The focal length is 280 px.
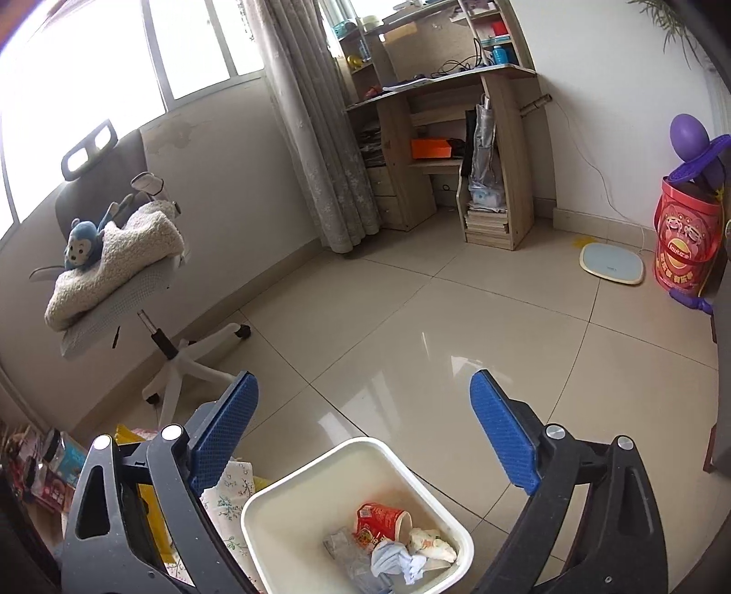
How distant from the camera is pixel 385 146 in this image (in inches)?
48.10

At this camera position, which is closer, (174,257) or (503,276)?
(174,257)

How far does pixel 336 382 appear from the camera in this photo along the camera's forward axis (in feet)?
2.543

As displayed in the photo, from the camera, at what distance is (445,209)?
1.565 metres

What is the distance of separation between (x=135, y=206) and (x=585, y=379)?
143.9 cm

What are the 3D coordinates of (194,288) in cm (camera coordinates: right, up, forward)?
(-83.0, 5.0, 119.1)

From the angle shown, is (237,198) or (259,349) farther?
(237,198)

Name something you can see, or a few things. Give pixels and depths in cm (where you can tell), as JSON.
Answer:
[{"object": "crumpled pale blue paper", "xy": [393, 562]}, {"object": "red cup", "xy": [379, 521], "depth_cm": 35.9}, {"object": "red drum", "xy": [688, 237]}, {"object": "scale", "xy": [612, 262]}, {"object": "bin", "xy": [293, 494], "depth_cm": 29.7}]

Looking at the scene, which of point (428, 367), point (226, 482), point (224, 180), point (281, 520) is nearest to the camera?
point (281, 520)

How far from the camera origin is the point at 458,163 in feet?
3.725

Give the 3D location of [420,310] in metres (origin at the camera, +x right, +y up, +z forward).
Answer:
(0.180, -0.037, 0.921)

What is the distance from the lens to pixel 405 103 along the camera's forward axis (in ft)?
3.960

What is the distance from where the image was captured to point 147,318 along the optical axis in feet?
2.492

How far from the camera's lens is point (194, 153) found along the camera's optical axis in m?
1.004

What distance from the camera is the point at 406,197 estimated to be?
1393 mm

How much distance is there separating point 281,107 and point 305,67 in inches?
8.80

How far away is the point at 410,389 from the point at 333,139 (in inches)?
43.01

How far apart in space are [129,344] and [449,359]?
55.37 inches
